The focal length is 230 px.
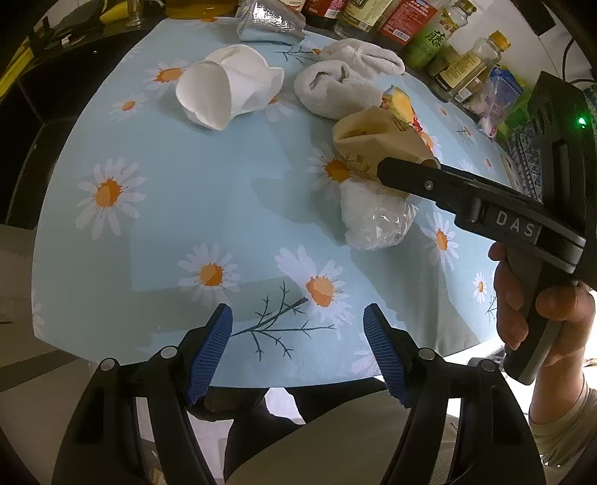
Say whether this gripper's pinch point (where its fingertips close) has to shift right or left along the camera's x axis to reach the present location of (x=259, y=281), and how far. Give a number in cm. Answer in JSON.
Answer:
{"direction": "left", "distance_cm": 2.6}

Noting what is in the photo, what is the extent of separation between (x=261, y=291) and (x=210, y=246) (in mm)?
44

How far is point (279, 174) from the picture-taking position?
0.166m

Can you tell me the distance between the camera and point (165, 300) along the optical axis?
12.6cm

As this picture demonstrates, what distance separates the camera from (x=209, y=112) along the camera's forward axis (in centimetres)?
13.3

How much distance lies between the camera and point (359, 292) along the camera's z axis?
0.169 m

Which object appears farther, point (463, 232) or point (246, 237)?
point (463, 232)

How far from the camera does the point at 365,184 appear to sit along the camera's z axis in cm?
14.9

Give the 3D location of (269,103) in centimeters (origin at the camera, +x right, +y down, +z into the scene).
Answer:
(-2.7, -13.1, 17.6)

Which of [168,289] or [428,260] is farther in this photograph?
[428,260]

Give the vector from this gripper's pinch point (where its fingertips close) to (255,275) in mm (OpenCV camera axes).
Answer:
(-28, -18, 17)

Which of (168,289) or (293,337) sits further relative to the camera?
(293,337)

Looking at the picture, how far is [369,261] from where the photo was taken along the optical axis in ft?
0.579

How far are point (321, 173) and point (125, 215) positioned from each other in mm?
152

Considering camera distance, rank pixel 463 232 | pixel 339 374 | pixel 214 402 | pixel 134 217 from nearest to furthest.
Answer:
pixel 134 217 < pixel 339 374 < pixel 463 232 < pixel 214 402

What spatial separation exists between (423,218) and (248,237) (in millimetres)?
170

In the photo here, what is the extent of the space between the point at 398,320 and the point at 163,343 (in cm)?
18.0

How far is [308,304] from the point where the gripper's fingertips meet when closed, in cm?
2.6

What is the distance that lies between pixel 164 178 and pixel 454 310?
0.295 m

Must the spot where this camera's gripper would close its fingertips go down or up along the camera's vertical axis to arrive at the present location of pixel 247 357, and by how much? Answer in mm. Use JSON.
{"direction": "down", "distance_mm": 36}

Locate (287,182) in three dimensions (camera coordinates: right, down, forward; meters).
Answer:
(-0.009, -0.050, 0.167)

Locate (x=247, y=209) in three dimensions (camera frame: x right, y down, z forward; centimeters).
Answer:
(-3.6, -2.8, 15.4)

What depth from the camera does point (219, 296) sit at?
13.8 cm

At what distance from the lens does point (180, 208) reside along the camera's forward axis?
13.9cm

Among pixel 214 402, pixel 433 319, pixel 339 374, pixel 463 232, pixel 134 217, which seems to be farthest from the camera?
pixel 214 402

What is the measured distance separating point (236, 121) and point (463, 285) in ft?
0.940

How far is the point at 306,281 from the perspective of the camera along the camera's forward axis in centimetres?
15.8
